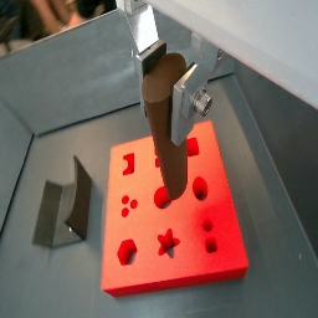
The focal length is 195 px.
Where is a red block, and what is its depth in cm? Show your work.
Pixel: (188, 236)
Opposite edges: (106, 222), (232, 197)
Apparent size = √((232 − 106)² + (222 − 197)²) = 128 px
Real size ≈ 22.7 cm
Distance from the camera = focal length × real size / apparent size = 195 × 22.7 / 128 = 34.6 cm
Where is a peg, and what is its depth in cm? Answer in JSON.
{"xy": [166, 137], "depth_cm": 15.5}
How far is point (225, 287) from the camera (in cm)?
31.5
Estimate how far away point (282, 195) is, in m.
0.360
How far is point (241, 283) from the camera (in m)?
0.312
